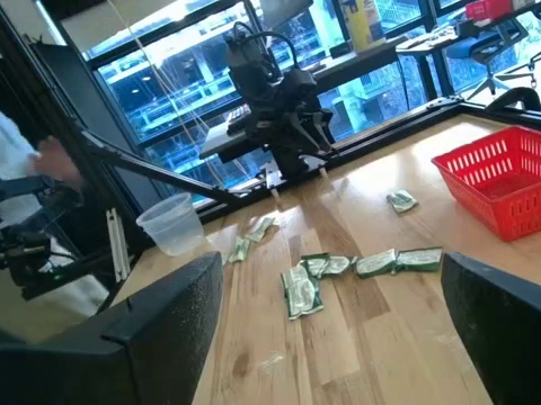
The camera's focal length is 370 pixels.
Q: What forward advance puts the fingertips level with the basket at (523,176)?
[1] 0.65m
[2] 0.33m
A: 2
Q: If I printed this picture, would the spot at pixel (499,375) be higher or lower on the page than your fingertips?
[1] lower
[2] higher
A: 1
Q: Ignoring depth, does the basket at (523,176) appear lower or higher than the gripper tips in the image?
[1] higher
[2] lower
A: 1
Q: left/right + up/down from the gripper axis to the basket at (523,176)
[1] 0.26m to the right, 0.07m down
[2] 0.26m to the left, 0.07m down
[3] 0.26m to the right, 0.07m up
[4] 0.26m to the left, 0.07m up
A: 1
